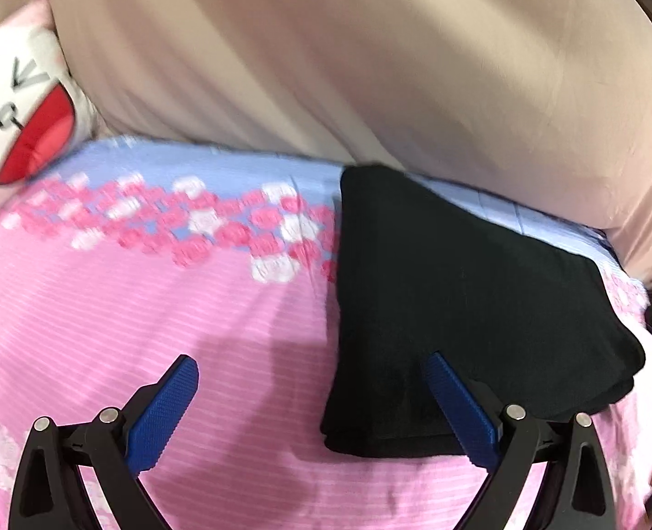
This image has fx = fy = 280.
[request] how about the pink flowered bedsheet at (129, 322), is it farther than 10 cm from the camera
Answer yes or no.
[reply] Yes
[request] At what distance from the camera does the beige curtain at (358, 74) appear? Report lengths in cm.
[reply] 22.3 cm
[request] Which is the more faraway one, pixel (175, 337) or pixel (436, 101)?
[reply] Pixel (436, 101)
[request] Distance from pixel (318, 82) to the pink flowered bedsheet at (129, 322)? Report lengths in cm.
[reply] 27.6 cm
